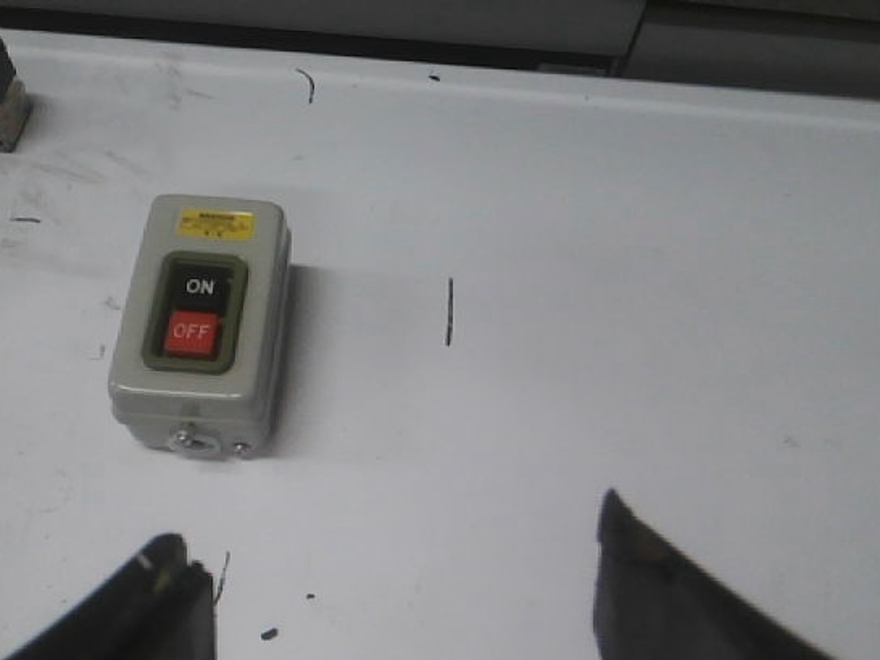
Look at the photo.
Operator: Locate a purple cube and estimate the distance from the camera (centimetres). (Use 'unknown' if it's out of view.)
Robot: unknown
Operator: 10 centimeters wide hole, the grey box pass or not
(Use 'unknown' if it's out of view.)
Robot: yep
